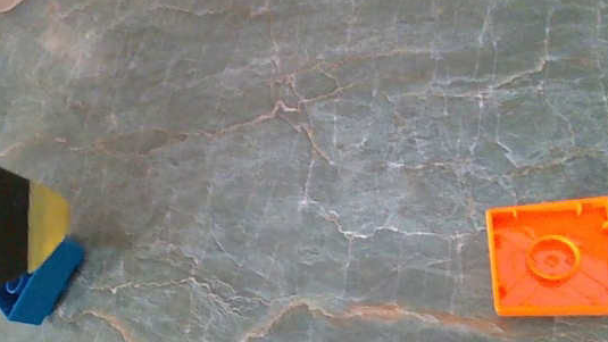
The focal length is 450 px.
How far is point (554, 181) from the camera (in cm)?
14.2
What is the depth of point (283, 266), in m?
0.182
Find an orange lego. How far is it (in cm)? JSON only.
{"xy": [551, 248], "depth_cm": 12.8}
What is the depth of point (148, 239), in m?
0.225
